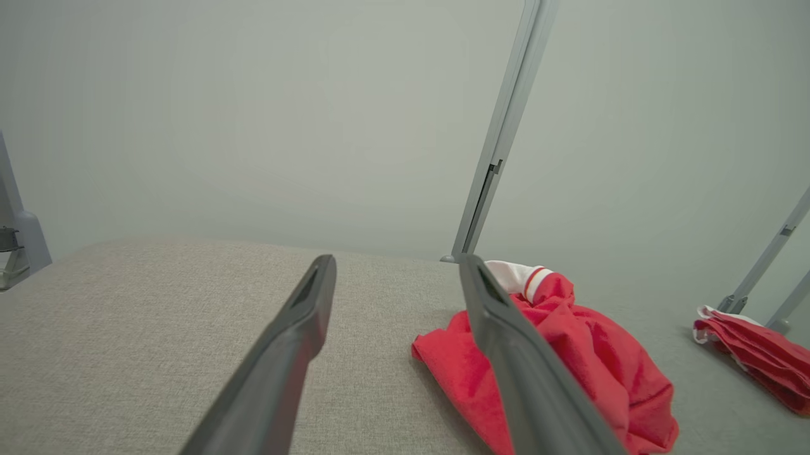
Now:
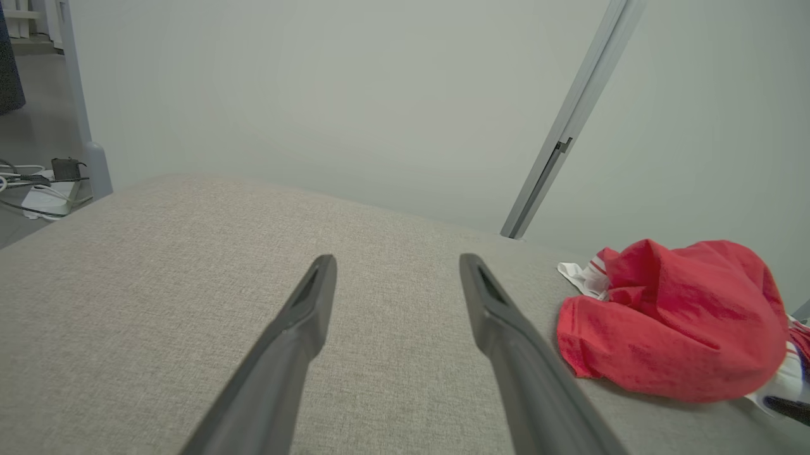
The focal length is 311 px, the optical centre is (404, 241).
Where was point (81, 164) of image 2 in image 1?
[17, 232]
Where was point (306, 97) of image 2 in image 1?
[242, 147]
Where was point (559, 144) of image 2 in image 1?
[492, 166]
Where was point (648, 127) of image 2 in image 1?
[569, 143]
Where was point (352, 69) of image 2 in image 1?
[284, 117]
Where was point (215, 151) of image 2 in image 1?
[154, 208]
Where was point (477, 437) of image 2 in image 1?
out of view
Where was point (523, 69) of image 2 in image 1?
[446, 104]
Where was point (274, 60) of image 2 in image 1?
[205, 115]
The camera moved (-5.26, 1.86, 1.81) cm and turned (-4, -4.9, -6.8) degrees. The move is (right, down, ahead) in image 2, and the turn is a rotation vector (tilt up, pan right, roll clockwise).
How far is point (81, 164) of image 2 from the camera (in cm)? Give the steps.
In image 1: (17, 232)
Lens distortion: too large to triangulate
Depth by eye ≈ 88.6 cm
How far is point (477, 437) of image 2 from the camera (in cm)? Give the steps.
In image 1: out of view, so can't triangulate
Depth by eye ≈ 18.4 cm
